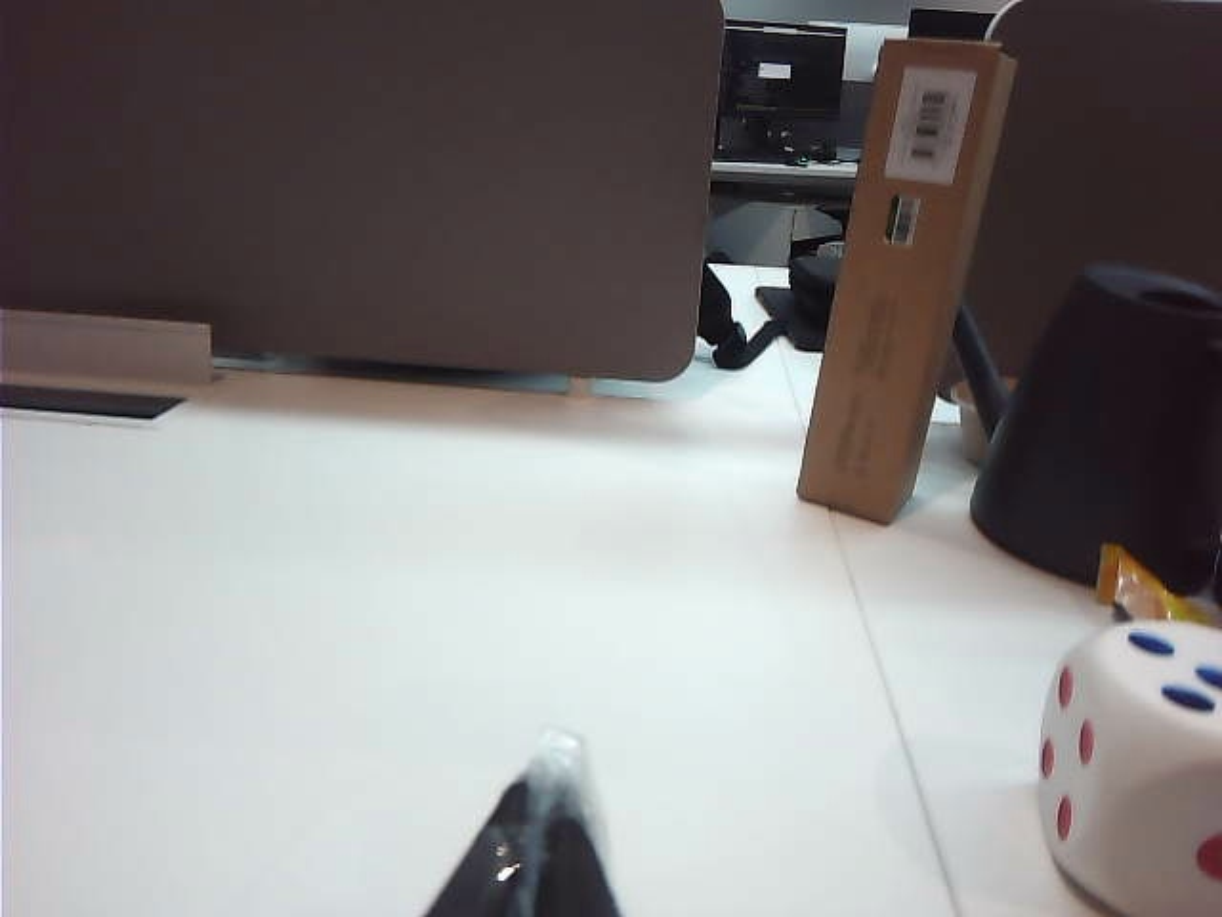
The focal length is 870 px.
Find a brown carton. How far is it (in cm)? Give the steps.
Pixel: (898, 287)
Edge pixels: (844, 513), (952, 42)
Apparent span = √((952 − 844)² + (513 − 42)²) = 483 px
Actual span ≈ 28.8 cm
Depth = focal length × actual span ÷ apparent span = 870 × 28.8 ÷ 483 = 51.9 cm
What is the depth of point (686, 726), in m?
0.380
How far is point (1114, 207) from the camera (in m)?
0.668
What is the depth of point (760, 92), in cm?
379.8
